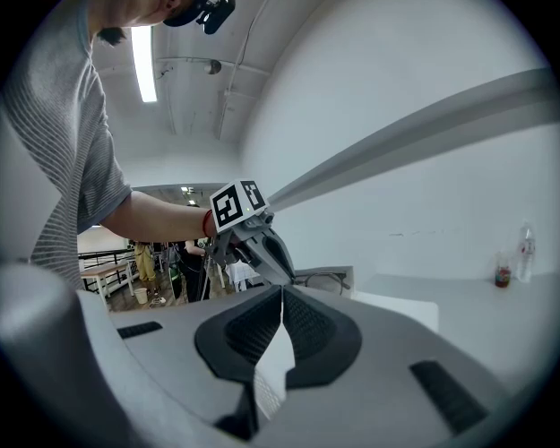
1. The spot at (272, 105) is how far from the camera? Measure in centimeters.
Somewhere near 127.1 cm.
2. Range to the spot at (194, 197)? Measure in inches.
About 171.4 in.
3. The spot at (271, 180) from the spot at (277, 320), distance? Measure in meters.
I'd say 1.516 m.
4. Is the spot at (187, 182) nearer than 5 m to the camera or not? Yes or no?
Yes
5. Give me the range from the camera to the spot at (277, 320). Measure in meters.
That's 0.094 m.
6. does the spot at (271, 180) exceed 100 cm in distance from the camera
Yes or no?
Yes
